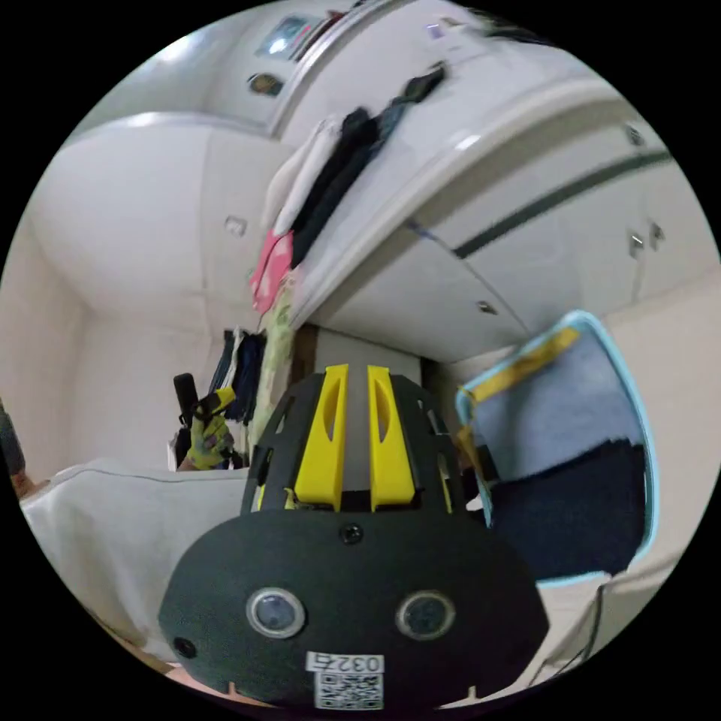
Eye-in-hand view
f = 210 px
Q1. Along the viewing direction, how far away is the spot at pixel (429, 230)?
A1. 22.4 cm from the camera.

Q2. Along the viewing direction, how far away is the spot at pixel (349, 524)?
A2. 4.6 cm from the camera.

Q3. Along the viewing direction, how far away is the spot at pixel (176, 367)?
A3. 124.5 cm from the camera.

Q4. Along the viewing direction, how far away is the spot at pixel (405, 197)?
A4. 16.8 cm from the camera.

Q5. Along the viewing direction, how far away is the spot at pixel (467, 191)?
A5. 16.1 cm from the camera.

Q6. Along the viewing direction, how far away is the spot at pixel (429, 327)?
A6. 48.2 cm from the camera.

